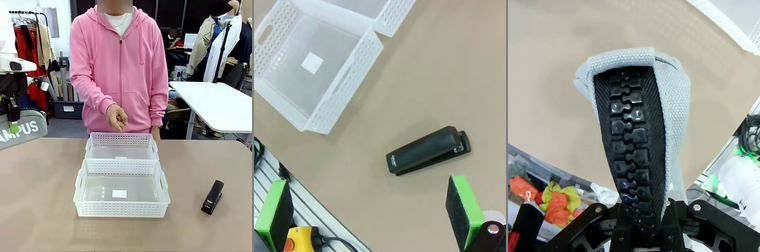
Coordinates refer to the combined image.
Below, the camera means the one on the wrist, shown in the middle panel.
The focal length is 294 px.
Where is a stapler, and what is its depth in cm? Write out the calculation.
Position in the image: (427, 150)
Opposite edges: (387, 164), (467, 136)
Span in pixels = √((467 − 387)² + (164 − 136)²) = 85 px
Actual span ≈ 12.1 cm
Depth = focal length × actual span / span in pixels = 294 × 12.1 / 85 = 41.9 cm
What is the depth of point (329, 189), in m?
0.491
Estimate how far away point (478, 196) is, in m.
0.373
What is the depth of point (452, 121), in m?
0.429
